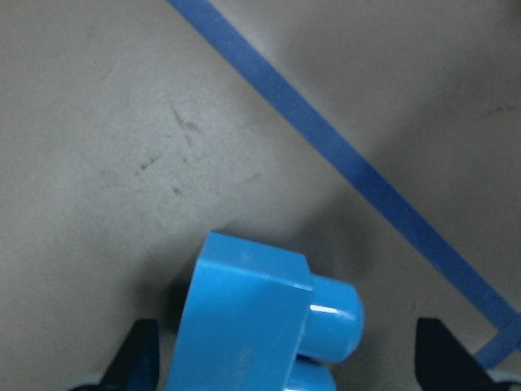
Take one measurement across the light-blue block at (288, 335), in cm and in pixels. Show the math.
True span: about 5.6 cm
Edges: (184, 309), (351, 351)
Span in the image = sqrt((351 - 184)^2 + (351 - 309)^2) = 172 px
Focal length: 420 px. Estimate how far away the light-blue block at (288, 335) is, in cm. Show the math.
Depth = focal length * true span / span in the image = 420 * 5.6 / 172 = 13.7 cm
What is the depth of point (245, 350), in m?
0.133
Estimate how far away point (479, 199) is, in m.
0.155
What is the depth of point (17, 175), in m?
0.156
